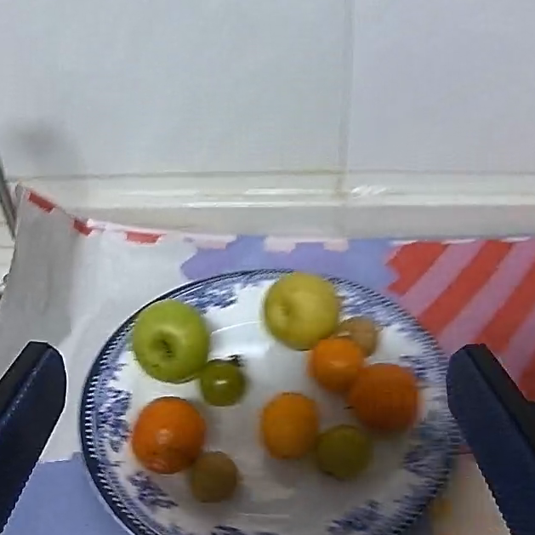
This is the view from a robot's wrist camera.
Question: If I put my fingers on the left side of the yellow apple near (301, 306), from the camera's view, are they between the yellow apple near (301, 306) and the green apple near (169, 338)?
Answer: yes

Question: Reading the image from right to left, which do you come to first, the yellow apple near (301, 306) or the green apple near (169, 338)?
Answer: the yellow apple

